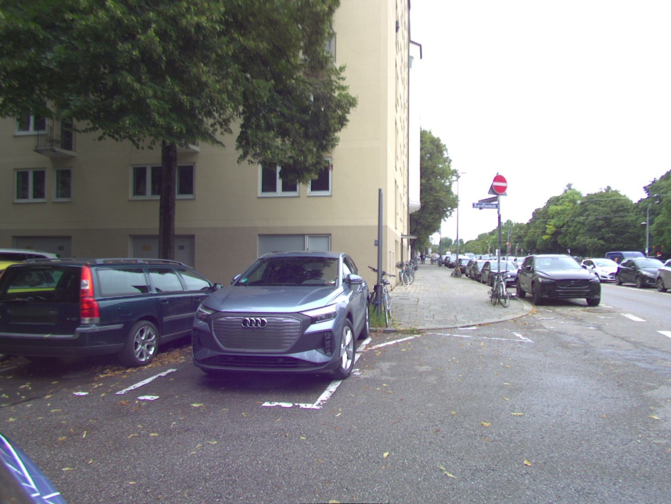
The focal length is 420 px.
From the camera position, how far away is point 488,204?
12833mm

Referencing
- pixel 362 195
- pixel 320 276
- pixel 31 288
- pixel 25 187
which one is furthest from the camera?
pixel 25 187

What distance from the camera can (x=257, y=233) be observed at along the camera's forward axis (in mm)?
16024

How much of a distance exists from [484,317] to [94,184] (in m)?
16.0

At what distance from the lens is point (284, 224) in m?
15.8

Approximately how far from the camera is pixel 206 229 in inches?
647

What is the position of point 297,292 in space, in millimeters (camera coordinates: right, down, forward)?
(-446, 459, 4982)

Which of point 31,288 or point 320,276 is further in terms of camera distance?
point 320,276

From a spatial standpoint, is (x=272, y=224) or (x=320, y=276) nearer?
(x=320, y=276)

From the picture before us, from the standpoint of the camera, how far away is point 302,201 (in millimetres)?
15692

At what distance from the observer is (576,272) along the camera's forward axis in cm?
1257

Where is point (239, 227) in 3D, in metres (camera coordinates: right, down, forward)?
(-3.67, -0.93, 16.17)

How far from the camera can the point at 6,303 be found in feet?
17.2

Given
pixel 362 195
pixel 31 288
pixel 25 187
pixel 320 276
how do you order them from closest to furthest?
pixel 31 288, pixel 320 276, pixel 362 195, pixel 25 187

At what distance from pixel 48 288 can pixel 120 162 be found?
44.7ft

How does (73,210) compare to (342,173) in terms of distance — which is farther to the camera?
(73,210)

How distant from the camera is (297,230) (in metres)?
15.7

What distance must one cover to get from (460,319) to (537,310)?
328cm

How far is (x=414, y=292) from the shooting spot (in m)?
15.7

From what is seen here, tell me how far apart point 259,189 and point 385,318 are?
29.2ft

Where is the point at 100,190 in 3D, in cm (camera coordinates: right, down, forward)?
(-957, -244, 1743)

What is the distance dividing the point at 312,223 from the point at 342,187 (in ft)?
5.55

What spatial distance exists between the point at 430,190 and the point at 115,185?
4081 cm
